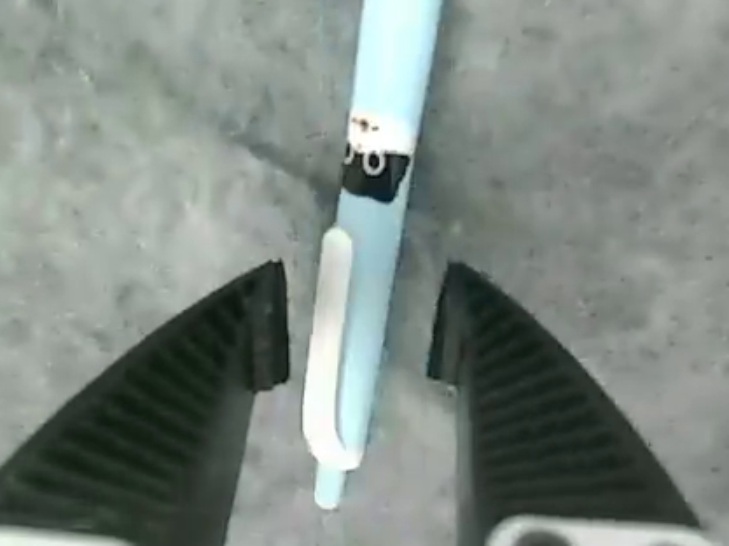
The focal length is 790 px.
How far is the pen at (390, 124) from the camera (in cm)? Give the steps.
Physical span ~ 1.1 cm
Edges: (348, 118), (421, 130)
Span in the image = sqrt((421 - 348)**2 + (130 - 118)**2) = 74 px
Distance = focal length * physical span / span in the image = 790 * 1.1 / 74 = 11.7 cm
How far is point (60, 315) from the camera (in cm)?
13.8
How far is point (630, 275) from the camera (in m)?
0.136
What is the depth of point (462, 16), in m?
0.119
